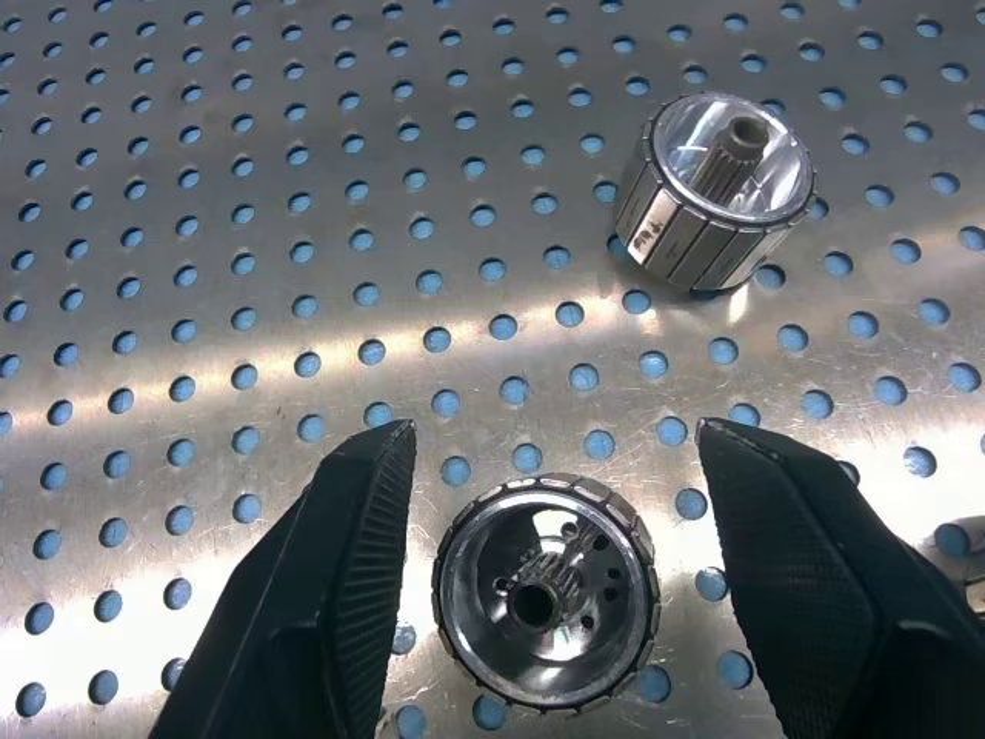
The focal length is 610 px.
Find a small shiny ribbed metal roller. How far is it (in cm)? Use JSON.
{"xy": [716, 188], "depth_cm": 14.8}
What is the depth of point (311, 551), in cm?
6.8
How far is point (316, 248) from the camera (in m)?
0.189
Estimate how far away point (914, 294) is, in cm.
16.7
